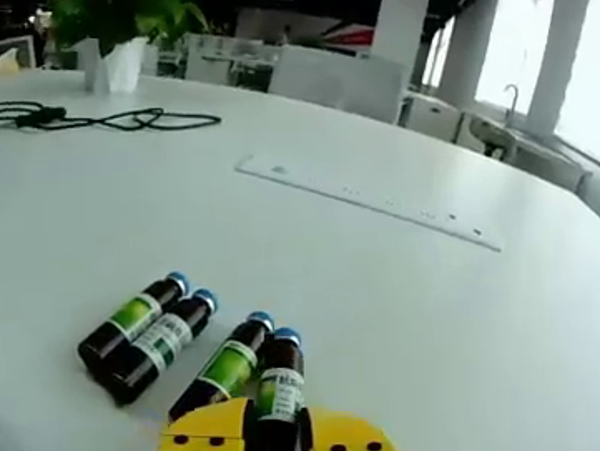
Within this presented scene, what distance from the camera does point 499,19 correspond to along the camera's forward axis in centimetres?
297.8

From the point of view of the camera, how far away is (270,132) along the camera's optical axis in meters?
0.527

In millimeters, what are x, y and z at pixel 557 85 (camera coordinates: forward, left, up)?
(1671, -1643, 900)

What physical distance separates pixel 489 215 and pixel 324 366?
13.57 inches

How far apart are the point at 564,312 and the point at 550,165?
146.3 centimetres

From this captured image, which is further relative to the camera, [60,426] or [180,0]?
[180,0]

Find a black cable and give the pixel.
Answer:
(75,122)

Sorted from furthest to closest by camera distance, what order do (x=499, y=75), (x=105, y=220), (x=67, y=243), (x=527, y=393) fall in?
(x=499, y=75), (x=105, y=220), (x=67, y=243), (x=527, y=393)

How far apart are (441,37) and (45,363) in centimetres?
624.3

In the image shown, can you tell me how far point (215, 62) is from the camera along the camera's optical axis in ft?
13.688

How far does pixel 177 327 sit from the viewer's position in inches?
5.68

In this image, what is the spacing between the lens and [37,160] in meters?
0.306

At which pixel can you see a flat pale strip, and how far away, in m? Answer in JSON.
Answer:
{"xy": [364, 193], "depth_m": 0.371}

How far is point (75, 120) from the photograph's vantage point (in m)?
0.442

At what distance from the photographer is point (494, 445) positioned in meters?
0.128

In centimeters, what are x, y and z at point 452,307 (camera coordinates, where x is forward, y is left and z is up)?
(22.4, -10.6, -5.6)

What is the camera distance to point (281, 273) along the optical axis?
0.735 ft

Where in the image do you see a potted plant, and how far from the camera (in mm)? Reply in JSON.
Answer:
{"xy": [122, 0], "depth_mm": 533}

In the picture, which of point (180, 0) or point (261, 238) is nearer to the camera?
point (261, 238)

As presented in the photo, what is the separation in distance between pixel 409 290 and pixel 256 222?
0.417 ft
